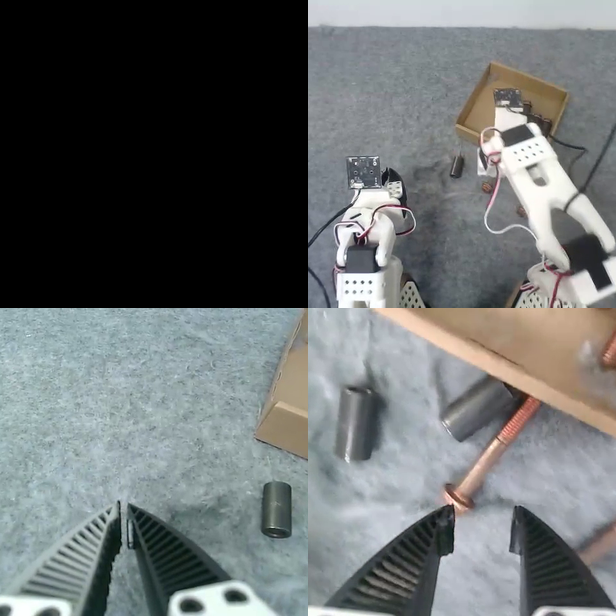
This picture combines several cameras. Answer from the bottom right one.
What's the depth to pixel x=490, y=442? 16.6 centimeters
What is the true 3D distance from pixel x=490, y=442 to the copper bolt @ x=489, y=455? 0.7 centimeters
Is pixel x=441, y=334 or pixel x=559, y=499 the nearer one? pixel x=441, y=334
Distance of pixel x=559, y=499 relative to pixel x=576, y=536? 2.4 centimeters
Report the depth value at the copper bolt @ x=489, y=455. 16.6 centimeters
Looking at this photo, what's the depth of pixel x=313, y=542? 20.2 centimeters
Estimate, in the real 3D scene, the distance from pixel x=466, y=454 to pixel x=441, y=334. 6.8 centimeters
